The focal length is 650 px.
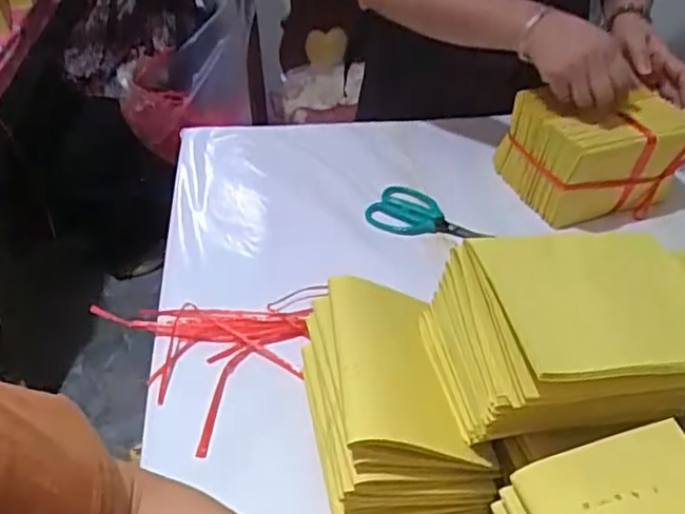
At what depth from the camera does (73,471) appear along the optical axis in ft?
0.86

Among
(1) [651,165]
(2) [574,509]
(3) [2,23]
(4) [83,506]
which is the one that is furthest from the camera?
(3) [2,23]

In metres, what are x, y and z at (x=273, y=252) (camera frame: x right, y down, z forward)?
(-0.098, -0.007, 0.921)

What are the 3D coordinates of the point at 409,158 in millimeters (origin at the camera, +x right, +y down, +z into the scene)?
(96, -143, 950)

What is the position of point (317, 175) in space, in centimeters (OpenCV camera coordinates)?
(-3.6, -11.7, 93.0)

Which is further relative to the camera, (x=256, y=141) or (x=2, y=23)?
(x=2, y=23)

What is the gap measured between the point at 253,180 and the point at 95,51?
1149 millimetres

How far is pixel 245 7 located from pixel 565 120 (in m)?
1.13

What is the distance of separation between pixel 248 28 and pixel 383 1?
687mm

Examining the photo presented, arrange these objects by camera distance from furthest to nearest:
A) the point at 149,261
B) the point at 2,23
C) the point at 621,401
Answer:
the point at 149,261 → the point at 2,23 → the point at 621,401

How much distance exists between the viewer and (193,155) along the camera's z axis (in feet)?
2.98

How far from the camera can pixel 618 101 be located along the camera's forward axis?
2.453 ft

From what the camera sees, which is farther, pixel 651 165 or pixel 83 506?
pixel 651 165

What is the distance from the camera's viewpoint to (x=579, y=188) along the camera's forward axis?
2.508 feet

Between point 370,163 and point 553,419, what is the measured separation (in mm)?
559

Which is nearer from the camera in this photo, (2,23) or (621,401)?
(621,401)

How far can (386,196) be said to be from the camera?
2.718 ft

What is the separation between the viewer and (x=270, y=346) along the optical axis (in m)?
0.65

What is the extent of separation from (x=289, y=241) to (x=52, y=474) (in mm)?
682

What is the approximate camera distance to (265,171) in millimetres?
903

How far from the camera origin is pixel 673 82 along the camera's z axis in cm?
83.6

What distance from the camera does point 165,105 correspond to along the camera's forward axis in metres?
1.55

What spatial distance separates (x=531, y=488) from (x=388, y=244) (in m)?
0.46
